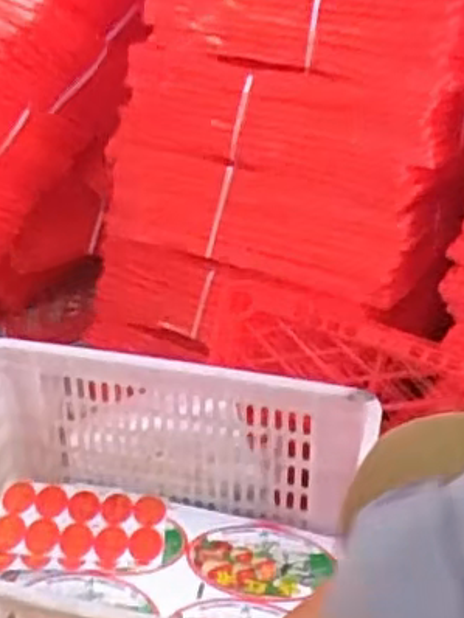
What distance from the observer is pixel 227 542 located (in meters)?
1.021

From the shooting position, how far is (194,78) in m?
1.157

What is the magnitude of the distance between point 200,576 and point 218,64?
2.075ft

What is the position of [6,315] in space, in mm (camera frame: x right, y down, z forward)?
(-408, 13, 1582)

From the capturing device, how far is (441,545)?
1.300 feet

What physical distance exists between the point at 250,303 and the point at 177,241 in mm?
155

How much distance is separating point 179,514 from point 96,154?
22.59 inches

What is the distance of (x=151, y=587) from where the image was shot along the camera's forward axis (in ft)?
3.141

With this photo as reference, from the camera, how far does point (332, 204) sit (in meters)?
1.097

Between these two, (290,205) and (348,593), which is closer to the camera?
(348,593)

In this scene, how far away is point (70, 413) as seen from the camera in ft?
3.550

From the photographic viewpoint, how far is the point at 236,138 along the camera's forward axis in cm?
113.5

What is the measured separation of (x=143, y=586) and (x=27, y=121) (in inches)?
27.01

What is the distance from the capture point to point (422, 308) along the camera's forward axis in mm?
1085

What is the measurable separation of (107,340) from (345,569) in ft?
3.110

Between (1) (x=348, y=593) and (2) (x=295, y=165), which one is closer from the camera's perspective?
(1) (x=348, y=593)

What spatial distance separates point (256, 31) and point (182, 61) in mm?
106

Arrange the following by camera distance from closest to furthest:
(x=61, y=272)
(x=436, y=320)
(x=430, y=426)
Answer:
(x=430, y=426) → (x=436, y=320) → (x=61, y=272)

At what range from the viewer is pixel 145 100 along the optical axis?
1.179 m

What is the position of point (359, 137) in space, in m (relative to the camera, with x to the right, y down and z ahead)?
(0.152, -0.206, 1.073)

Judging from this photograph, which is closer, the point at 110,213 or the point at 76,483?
the point at 76,483

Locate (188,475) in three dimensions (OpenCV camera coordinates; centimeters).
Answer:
(-5.4, 20.3, 108.6)

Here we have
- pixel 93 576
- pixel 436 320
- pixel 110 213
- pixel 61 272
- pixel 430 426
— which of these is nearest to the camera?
pixel 430 426
